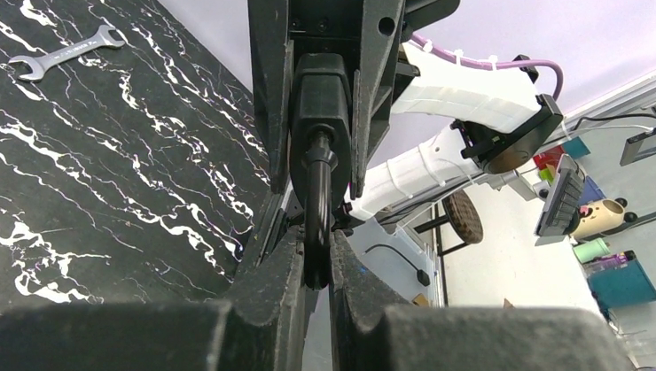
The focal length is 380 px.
(1) Need the closer of the point at [147, 55] and the steel spanner at pixel [65, 50] to the camera.
Solution: steel spanner at pixel [65, 50]
(2) please estimate depth for the point at [644, 125]
Answer in m.
Solution: 0.605
(3) In this picture, how far from the camera is the point at [243, 46]? Answer in m.
Solution: 0.766
(4) distance camera the point at [452, 48]
Answer in m.
Solution: 0.723
(5) Give the depth of the point at [522, 225] relative to the camera. Answer in m.
Solution: 2.685
(6) What's the z-distance of the point at [317, 255] from the camera? Answer in m.
Solution: 0.125
(7) So how far away from us is the point at [183, 342] in this picture? Answer in m.
Solution: 0.031
